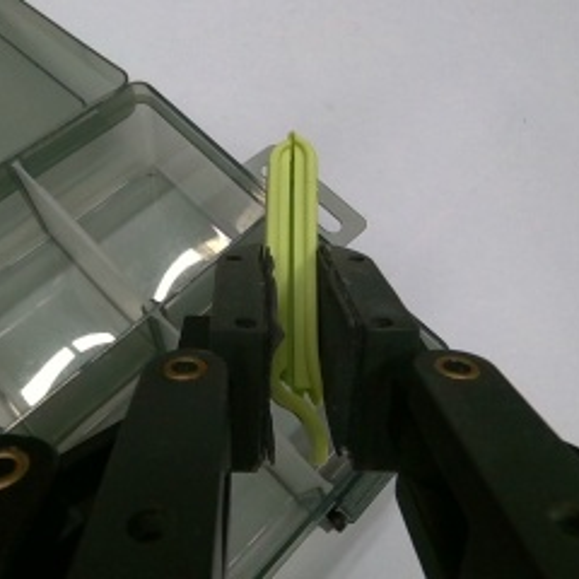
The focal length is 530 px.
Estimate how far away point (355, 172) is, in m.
0.210
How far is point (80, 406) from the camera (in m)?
0.151
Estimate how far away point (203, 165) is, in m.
0.171
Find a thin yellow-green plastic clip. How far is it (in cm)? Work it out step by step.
Position in the image: (293, 203)
Edge pixels: (289, 138), (299, 420)
Size in pixels = √((299 - 289)² + (420 - 138)²) = 282 px
Physical size ≈ 5.2 cm
Depth = focal length × physical size / size in pixels = 530 × 5.2 / 282 = 9.8 cm
